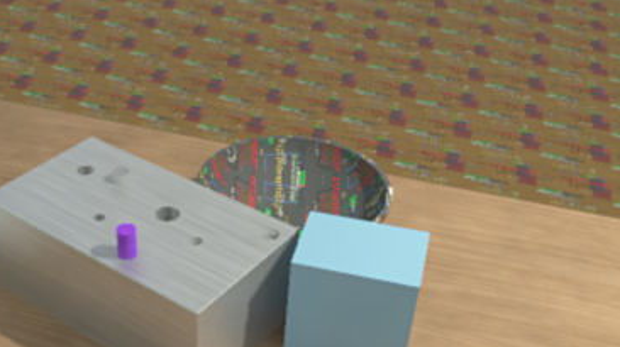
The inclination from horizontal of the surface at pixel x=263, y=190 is 35°.
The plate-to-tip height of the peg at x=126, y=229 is 0.8 inches.
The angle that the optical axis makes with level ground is 32°.
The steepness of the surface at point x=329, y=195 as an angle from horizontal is 36°.
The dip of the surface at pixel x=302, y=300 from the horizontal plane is 90°.
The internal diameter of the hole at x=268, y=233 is 0.5 inches.
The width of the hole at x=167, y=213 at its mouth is 0.7 inches.
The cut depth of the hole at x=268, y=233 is 0.2 inches.
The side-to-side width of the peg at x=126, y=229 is 0.5 inches.
